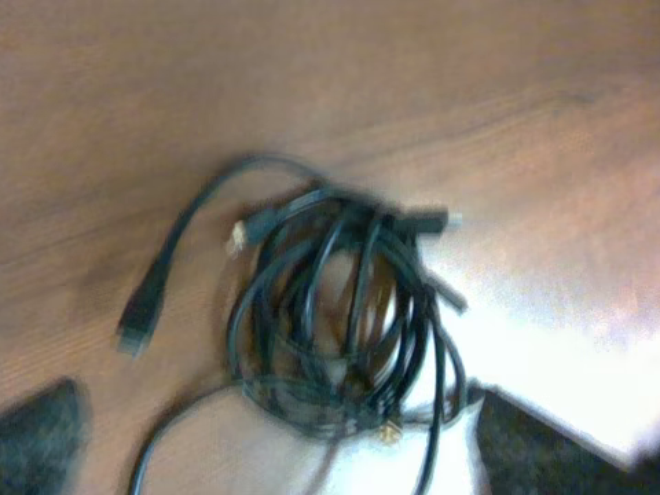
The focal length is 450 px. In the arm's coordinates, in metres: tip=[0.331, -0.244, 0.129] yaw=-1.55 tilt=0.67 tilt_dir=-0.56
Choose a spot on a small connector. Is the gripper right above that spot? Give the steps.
Small connector: pixel (138, 322)
Where the gripper would land: (171, 337)
Gap right in the image ≈ -0.018 m
Gap up in the image ≈ 0.009 m
Image right, in the arm's axes = (cos(yaw), sin(yaw)) = (cos(-1.55), sin(-1.55)) = (0.021, -1.000)
Image up, in the arm's axes = (-sin(yaw), cos(yaw)) = (1.000, 0.021)
Move = gap right · image right + gap up · image up = -0.018 · (0.021, -1.000) + 0.009 · (1.000, 0.021) = (0.009, 0.018) m
Target = tip + move = (0.331, -0.244) + (0.009, 0.018) = (0.340, -0.226) m
Length of the move = √(0.009² + 0.018²) = 0.02012 m
Lined up (within 0.02 m)? 0.02012 ≥ 0.02, so no
